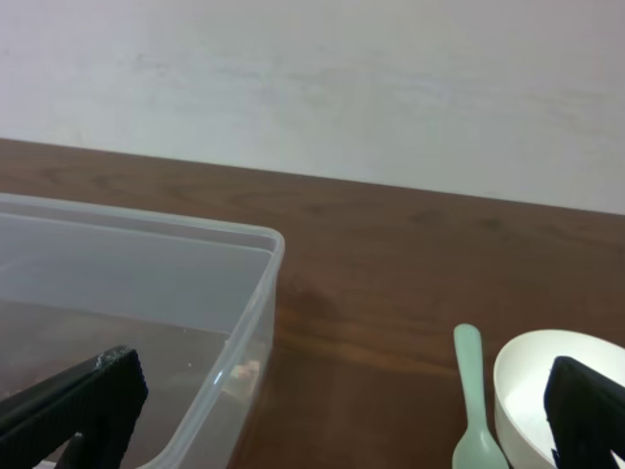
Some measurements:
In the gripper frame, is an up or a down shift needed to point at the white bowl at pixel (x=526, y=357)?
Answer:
Go down.
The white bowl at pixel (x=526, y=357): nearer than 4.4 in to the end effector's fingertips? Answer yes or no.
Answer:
No
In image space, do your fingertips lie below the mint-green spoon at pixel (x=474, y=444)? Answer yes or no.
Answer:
No.
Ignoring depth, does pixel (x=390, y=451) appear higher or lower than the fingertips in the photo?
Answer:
In the photo, pixel (x=390, y=451) appears lower than the fingertips.
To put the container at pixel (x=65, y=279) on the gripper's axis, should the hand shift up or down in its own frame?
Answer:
The gripper should go down.
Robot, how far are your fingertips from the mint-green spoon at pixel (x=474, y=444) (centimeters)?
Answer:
It's 20.9 cm.
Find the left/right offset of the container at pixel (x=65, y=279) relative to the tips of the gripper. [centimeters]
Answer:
Maybe 22.2 cm left.
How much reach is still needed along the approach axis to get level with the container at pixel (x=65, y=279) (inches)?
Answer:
8.6 in forward.
